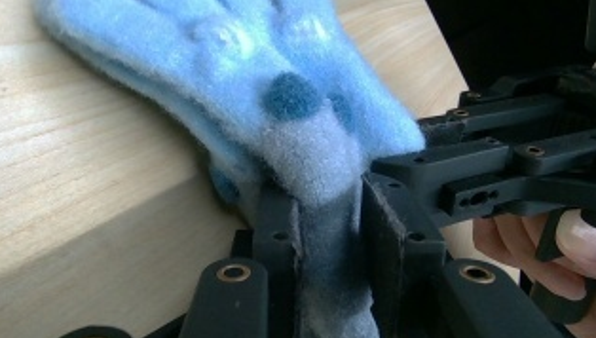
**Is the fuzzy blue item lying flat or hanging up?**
It is lying flat on the wooden surface, with one part held in the gripper.

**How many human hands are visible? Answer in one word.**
One

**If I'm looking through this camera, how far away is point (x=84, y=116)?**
About 9.4 cm from the camera.

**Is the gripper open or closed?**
The gripper is closed on part of the fuzzy fabric item.

